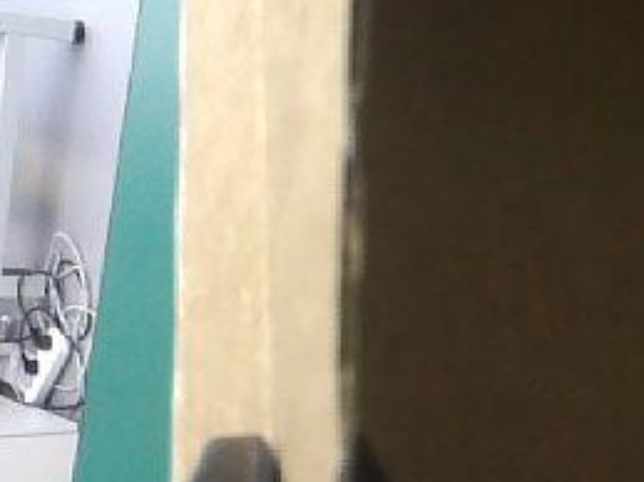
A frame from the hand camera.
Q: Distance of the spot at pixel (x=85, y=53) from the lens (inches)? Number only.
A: 94.1
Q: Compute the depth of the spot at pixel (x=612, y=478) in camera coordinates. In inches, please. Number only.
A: 6.4
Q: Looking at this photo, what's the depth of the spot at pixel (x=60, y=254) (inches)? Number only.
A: 97.1
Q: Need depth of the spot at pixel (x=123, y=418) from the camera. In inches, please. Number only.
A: 21.2
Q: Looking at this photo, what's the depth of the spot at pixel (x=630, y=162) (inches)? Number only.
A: 6.6
